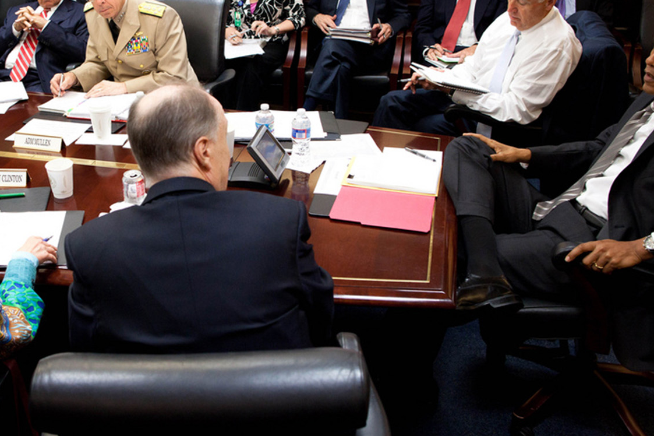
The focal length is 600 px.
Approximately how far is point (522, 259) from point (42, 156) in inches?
65.5

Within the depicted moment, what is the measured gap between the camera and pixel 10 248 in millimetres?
1567

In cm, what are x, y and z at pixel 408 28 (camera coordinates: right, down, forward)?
(56, -131, 418)

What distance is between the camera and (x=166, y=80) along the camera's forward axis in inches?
112

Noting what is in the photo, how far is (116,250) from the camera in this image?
1.01 metres

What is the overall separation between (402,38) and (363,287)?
2834 millimetres

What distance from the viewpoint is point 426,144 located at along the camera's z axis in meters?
2.25

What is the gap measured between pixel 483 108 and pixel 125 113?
1.58 meters

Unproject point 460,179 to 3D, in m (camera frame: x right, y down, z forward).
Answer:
(0.43, -0.12, 1.96)

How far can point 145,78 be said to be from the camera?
2.81 m

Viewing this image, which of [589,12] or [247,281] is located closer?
[247,281]

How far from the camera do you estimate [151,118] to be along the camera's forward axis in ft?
3.95

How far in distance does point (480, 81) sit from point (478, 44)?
244mm

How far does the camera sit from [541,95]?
2676 millimetres

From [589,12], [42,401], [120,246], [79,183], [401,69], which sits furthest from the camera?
[401,69]

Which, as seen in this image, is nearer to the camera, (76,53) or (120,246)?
(120,246)

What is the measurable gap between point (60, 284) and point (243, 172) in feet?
2.17

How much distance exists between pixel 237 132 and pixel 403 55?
1.94 meters

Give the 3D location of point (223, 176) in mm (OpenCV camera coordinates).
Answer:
(-235, -95, 1361)

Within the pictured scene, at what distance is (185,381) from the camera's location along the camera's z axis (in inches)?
30.3

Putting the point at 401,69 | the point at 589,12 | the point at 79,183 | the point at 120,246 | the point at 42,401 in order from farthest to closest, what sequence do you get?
the point at 401,69, the point at 589,12, the point at 79,183, the point at 120,246, the point at 42,401

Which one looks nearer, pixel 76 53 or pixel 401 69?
pixel 76 53

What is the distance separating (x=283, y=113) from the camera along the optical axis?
2.45 metres
